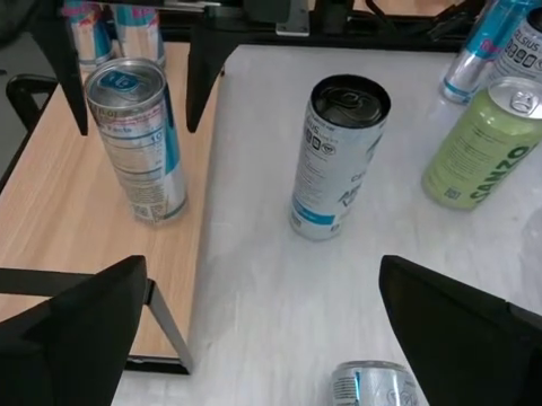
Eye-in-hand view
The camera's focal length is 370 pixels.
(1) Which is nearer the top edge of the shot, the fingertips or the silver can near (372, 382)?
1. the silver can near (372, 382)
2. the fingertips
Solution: 2
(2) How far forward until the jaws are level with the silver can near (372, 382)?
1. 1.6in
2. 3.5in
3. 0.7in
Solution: 2
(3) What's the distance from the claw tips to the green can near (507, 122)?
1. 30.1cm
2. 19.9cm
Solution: 1
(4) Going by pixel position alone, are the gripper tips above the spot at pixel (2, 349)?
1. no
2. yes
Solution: 2
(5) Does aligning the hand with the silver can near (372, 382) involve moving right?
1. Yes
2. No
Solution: 1
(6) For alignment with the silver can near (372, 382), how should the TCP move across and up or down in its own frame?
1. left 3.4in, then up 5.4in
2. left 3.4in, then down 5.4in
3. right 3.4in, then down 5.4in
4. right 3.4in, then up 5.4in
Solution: 3
